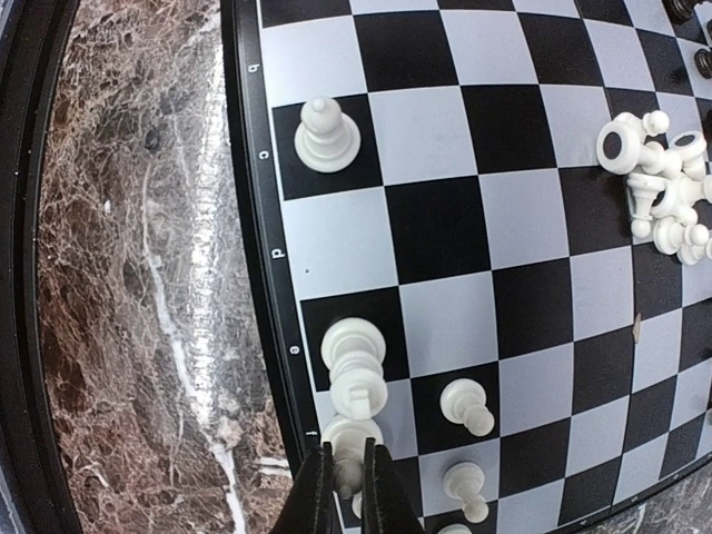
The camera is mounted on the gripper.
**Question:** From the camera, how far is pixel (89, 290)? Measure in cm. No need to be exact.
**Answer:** Estimated at 14 cm.

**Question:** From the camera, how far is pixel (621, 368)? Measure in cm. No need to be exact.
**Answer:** Estimated at 12 cm.

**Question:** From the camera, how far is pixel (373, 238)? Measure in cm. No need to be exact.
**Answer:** Estimated at 12 cm.

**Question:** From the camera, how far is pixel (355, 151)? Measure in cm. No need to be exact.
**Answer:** Estimated at 11 cm.

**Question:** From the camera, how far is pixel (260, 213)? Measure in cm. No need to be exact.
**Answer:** Estimated at 12 cm.

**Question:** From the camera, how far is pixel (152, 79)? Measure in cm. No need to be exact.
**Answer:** Estimated at 13 cm.

